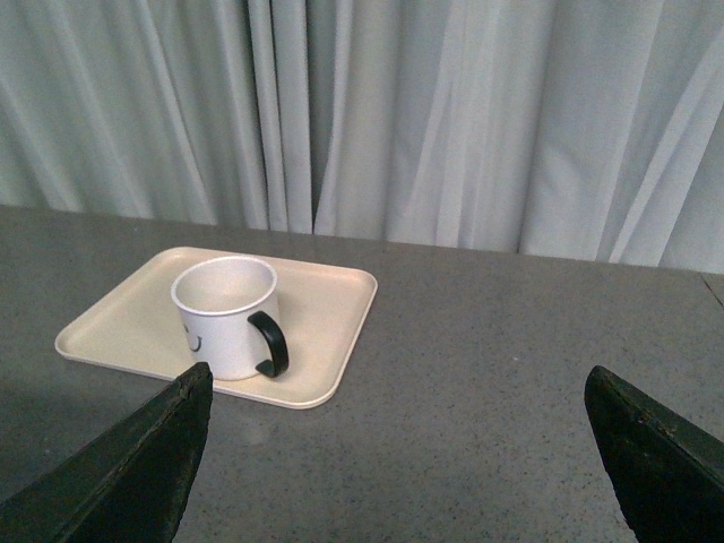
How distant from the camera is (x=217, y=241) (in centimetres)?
67.7

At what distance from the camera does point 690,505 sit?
0.233 feet

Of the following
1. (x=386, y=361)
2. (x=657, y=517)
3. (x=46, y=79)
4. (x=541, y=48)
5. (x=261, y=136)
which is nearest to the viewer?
(x=657, y=517)

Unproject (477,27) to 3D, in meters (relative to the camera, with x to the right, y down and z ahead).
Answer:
(0.121, -0.260, 0.467)

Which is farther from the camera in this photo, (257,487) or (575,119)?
(575,119)

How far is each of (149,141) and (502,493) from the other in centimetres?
65.9

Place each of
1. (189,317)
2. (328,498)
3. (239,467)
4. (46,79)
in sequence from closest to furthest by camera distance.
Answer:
(328,498) < (239,467) < (189,317) < (46,79)

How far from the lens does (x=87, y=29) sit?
23.24 inches

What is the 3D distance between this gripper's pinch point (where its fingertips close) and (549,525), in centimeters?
28.0

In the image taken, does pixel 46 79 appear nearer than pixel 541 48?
No

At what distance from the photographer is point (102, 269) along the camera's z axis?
60.8 centimetres

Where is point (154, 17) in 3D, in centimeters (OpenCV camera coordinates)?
(-25.5, -31.9, 54.8)

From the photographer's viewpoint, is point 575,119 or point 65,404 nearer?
point 65,404

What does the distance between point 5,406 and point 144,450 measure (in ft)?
1.467

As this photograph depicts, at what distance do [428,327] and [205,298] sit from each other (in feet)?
0.769

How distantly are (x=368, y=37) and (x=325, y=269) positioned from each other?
278 millimetres

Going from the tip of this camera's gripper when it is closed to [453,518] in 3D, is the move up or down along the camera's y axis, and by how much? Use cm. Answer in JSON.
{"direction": "down", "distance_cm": 14.6}

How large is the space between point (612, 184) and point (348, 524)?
1.501ft

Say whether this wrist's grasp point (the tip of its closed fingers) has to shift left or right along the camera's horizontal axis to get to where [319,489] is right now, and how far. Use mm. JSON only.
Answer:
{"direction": "left", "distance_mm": 39}

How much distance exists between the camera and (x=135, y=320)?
1.664 ft

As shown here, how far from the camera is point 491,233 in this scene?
0.632m

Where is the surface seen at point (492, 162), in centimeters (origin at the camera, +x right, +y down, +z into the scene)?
(16.5, -14.6, 57.1)

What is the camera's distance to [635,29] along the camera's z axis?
0.423m

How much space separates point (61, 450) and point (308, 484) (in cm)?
20.7

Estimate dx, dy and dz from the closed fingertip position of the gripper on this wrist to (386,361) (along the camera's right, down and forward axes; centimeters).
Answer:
(1.6, 6.1, 34.6)

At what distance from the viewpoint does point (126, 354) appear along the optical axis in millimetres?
459

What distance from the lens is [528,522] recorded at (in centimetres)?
30.8
